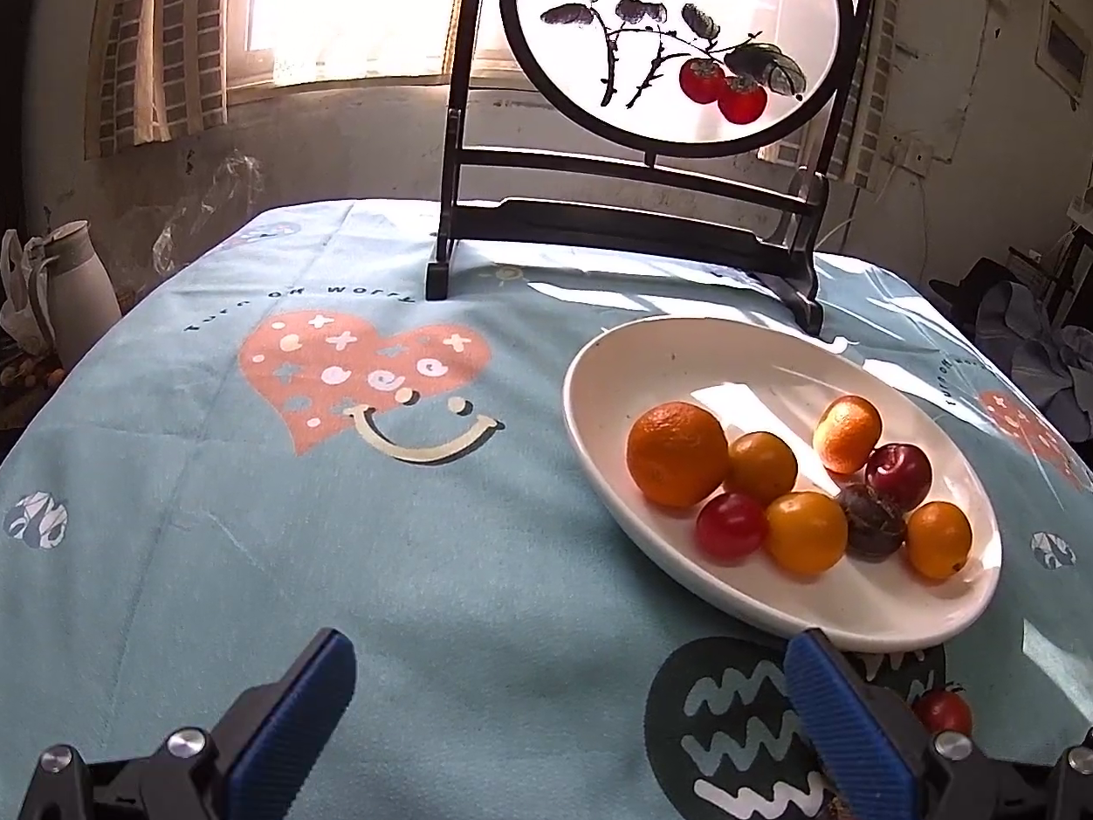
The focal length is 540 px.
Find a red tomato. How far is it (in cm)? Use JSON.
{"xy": [731, 526], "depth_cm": 21.0}
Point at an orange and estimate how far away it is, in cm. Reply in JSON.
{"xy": [677, 447], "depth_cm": 22.0}
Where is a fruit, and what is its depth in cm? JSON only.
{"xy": [939, 529], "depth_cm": 21.5}
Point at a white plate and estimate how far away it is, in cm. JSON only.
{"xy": [765, 380], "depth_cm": 34.5}
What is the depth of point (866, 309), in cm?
51.6
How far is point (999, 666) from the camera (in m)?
0.194
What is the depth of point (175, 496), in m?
0.197
